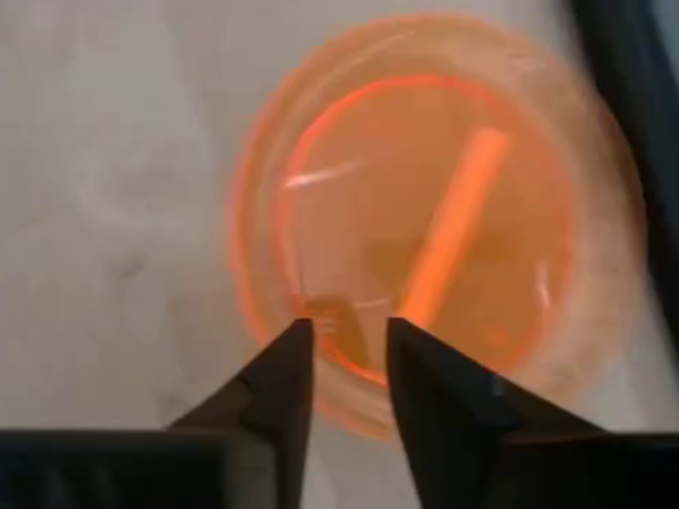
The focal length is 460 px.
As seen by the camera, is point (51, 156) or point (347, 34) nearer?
point (51, 156)

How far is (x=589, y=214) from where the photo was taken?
0.179m

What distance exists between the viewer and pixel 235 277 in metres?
0.151

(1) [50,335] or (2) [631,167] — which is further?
(2) [631,167]

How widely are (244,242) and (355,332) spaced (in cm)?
4.9

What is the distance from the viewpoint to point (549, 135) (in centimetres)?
17.7

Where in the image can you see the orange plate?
(429, 212)

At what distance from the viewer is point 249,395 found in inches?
2.60

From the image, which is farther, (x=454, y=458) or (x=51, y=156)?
(x=51, y=156)

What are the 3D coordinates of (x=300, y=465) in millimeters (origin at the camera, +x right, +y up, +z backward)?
(-7, -36, -77)

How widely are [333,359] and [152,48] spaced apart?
0.398 ft

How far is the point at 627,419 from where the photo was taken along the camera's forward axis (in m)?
0.179

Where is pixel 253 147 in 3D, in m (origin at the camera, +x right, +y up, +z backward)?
(-0.030, 0.037, -0.155)

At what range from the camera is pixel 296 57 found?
0.527ft

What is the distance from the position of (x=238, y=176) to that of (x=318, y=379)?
74 mm

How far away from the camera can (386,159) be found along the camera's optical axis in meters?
0.164

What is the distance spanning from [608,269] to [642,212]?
26 mm

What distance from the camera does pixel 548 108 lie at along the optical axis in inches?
7.01
